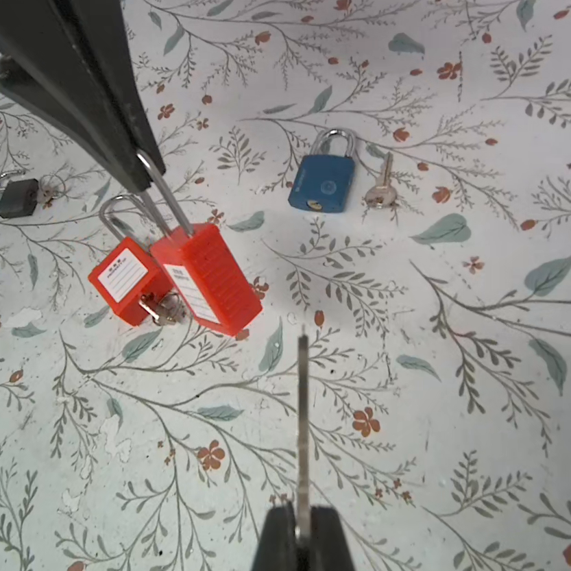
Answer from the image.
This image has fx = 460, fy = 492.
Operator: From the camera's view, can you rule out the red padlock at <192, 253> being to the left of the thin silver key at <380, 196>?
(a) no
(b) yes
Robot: a
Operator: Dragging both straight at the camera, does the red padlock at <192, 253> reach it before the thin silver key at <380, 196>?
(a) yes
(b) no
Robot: a
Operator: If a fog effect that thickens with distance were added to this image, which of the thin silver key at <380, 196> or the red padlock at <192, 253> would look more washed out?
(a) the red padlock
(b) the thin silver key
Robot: b
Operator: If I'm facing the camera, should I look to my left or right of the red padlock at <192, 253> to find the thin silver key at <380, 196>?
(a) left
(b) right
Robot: a
